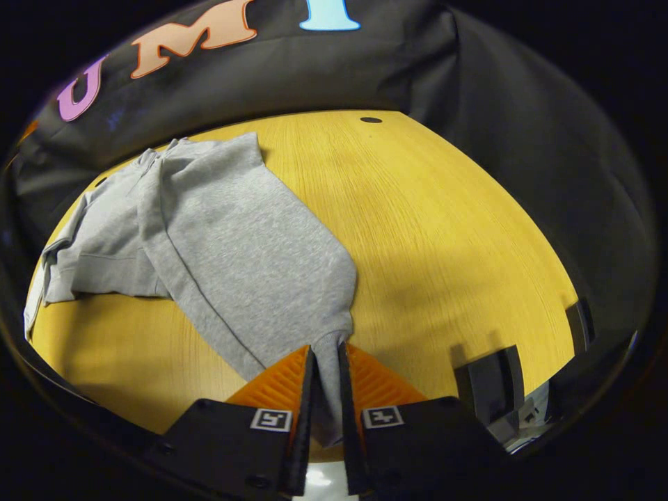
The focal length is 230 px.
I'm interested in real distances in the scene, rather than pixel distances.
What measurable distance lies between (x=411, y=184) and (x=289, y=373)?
281 mm

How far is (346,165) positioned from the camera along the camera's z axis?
313mm

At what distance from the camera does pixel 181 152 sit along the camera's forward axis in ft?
1.147

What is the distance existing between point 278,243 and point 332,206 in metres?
0.087

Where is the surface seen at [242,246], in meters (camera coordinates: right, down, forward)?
(-0.085, -0.004, 0.196)

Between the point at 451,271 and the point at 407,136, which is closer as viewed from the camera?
the point at 451,271

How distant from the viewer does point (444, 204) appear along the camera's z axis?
9.88 inches

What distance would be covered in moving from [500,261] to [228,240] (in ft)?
0.934

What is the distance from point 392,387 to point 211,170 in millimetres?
309

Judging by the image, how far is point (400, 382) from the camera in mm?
89

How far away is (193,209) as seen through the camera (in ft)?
0.713

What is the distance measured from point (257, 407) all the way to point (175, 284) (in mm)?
157

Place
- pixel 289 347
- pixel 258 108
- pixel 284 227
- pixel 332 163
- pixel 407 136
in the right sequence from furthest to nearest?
pixel 258 108
pixel 407 136
pixel 332 163
pixel 284 227
pixel 289 347

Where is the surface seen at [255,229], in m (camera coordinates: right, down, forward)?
(-0.078, -0.024, 0.209)

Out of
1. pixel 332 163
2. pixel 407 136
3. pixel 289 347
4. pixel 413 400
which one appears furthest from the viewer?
pixel 407 136

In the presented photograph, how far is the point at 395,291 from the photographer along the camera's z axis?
0.177 meters

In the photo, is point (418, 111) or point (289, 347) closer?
point (289, 347)

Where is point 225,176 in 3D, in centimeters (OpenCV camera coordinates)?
(-14.2, -11.2, 25.4)

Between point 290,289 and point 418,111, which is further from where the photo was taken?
point 418,111

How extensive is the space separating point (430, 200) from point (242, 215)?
0.729ft

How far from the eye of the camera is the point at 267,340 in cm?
14.6

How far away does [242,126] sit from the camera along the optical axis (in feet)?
1.630

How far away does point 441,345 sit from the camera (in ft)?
0.475
